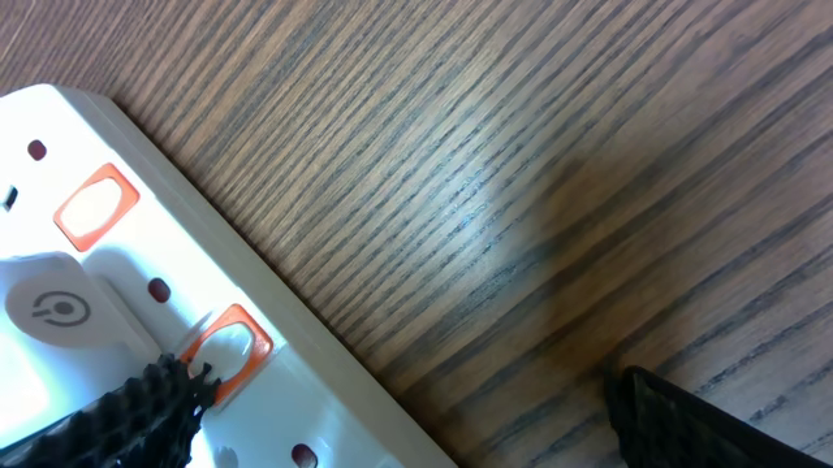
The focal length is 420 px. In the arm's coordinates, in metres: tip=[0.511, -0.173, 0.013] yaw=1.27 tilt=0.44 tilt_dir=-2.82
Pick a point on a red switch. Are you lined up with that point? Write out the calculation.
Red switch: pixel (224, 350)
Going straight down, the gripper lands at: (430, 358)
Gap right in the image ≈ -0.046 m
Gap up in the image ≈ 0.004 m
Image right, in the arm's axes = (cos(yaw), sin(yaw)) = (cos(1.27), sin(1.27)) = (0.296, 0.955)
Image up, in the arm's axes = (-sin(yaw), cos(yaw)) = (-0.955, 0.296)
Move = gap right * image right + gap up * image up = -0.046 * (0.296, 0.955) + 0.004 * (-0.955, 0.296) = (-0.017, -0.043) m
New position = tip + move = (0.511, -0.173) + (-0.017, -0.043) = (0.494, -0.216) m
Length of the move = sqrt((-0.017)^2 + (-0.043)^2) = 0.046 m
Lined up (within 0.02 m)? 0.046 >= 0.02, so no
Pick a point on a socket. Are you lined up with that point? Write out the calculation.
Socket: pixel (117, 299)
Going straight down, the gripper lands at: (430, 358)
Gap right in the image ≈ -0.070 m
Gap up in the image ≈ 0.018 m
Image right, in the arm's axes = (cos(yaw), sin(yaw)) = (cos(1.27), sin(1.27)) = (0.296, 0.955)
Image up, in the arm's axes = (-sin(yaw), cos(yaw)) = (-0.955, 0.296)
Move = gap right * image right + gap up * image up = -0.070 * (0.296, 0.955) + 0.018 * (-0.955, 0.296) = (-0.038, -0.062) m
New position = tip + move = (0.511, -0.173) + (-0.038, -0.062) = (0.473, -0.235) m
Length of the move = sqrt((-0.038)^2 + (-0.062)^2) = 0.073 m
Lined up (within 0.02 m)? 0.073 >= 0.02, so no
